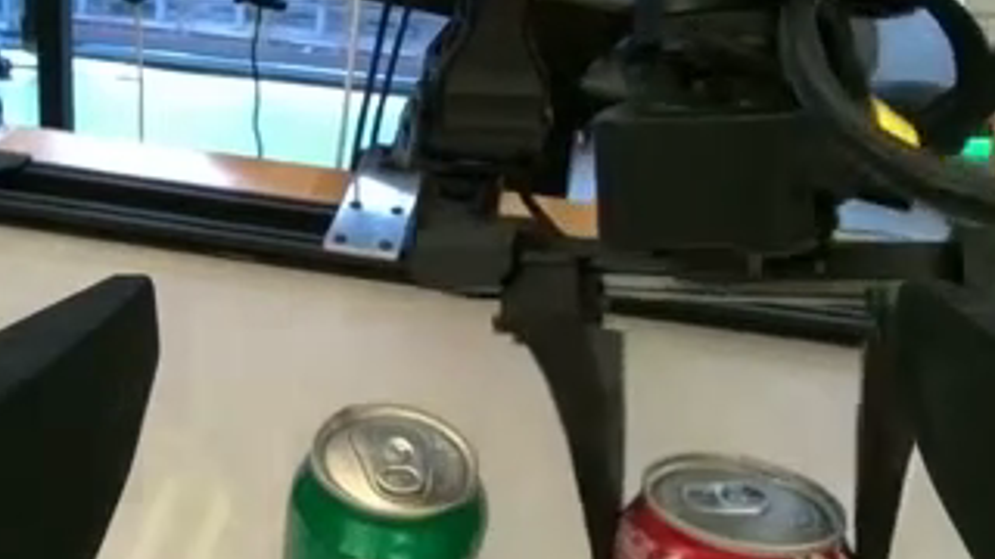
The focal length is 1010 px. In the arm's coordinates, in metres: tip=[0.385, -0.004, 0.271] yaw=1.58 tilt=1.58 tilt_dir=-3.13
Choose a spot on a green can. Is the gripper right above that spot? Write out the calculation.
Green can: at (387, 504)
Going straight down, the gripper lands: below the image
Gap right in the image ≈ 0.003 m
Gap up in the image ≈ 0.151 m
Image right, in the arm's axes = (cos(yaw), sin(yaw)) = (cos(1.58), sin(1.58)) = (-0.009, 1.000)
Image up, in the arm's axes = (-sin(yaw), cos(yaw)) = (-1.000, -0.009)
Move = gap right × image right + gap up × image up = 0.003 × (-0.009, 1.000) + 0.151 × (-1.000, -0.009) = (-0.151, 0.002) m
Goal = tip + move = (0.385, -0.004) + (-0.151, 0.002) = (0.234, -0.002) m
Length of the move = √((-0.151)² + 0.002²) = 0.151 m
Lined up (within 0.02 m)? 0.151 ≥ 0.02, so no
